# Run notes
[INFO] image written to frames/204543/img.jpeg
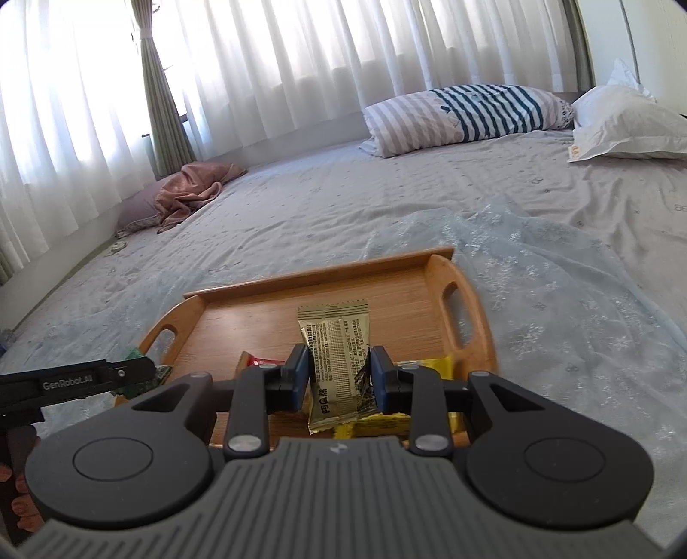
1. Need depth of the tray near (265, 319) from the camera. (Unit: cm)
Approximately 36.8 centimetres.
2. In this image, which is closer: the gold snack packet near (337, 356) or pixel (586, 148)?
The gold snack packet near (337, 356).
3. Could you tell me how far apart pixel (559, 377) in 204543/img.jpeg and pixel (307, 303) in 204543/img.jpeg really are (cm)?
Approximately 27.8 centimetres.
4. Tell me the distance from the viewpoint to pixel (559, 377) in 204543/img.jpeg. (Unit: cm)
Approximately 19.8 centimetres.
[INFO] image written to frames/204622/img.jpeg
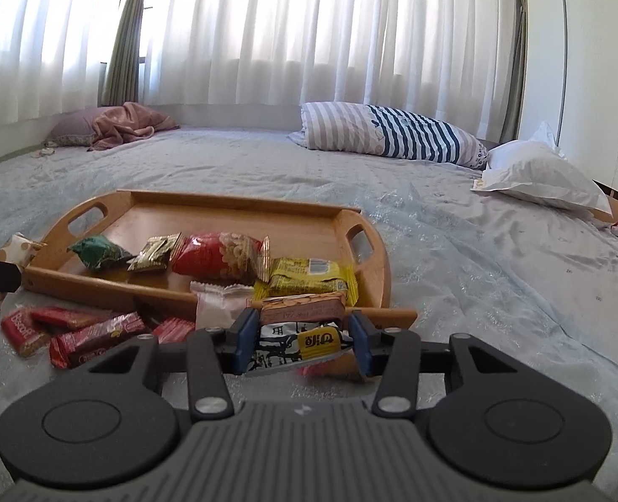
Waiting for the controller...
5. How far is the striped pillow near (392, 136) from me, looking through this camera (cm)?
Approximately 122.4 centimetres.
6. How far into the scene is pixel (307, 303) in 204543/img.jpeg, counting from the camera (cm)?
Approximately 37.4 centimetres.
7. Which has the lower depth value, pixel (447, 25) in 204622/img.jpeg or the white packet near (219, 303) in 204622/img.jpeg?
The white packet near (219, 303) in 204622/img.jpeg.
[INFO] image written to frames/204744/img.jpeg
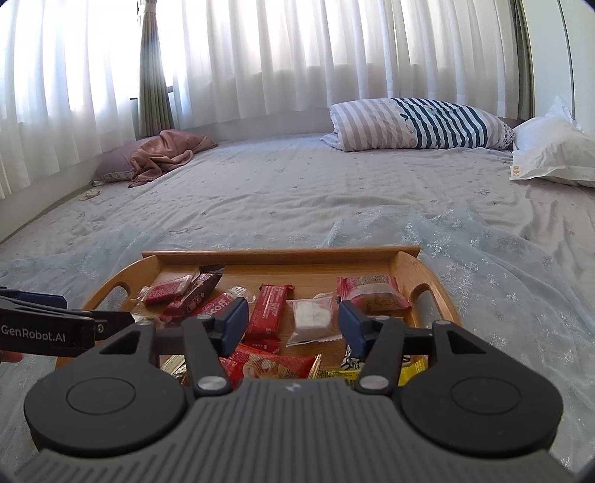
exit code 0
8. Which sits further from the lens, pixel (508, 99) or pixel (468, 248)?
Pixel (508, 99).
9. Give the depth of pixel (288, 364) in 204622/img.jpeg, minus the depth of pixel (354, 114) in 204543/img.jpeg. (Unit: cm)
-135.5 centimetres.
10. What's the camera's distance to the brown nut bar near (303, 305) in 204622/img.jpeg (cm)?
Approximately 14.6 centimetres.
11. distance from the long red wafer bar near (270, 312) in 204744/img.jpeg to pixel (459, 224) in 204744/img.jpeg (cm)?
Approximately 29.2 centimetres.
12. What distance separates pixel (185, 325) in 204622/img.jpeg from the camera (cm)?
Approximately 20.6 centimetres.
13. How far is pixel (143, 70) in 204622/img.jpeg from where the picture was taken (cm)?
Approximately 142.8 centimetres.
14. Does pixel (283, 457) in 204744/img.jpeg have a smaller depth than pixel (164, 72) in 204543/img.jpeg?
Yes.
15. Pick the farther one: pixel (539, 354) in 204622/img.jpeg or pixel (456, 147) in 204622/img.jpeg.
Pixel (456, 147) in 204622/img.jpeg.
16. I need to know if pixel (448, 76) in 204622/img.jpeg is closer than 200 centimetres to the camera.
Yes.
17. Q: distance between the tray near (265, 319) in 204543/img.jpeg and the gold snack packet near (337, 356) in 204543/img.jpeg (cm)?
Approximately 25.0 centimetres.
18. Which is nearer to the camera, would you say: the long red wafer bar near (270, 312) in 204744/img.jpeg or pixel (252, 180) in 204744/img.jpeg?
The long red wafer bar near (270, 312) in 204744/img.jpeg.
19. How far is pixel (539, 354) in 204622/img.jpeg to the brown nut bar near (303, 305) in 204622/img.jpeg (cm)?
Approximately 23.0 centimetres.
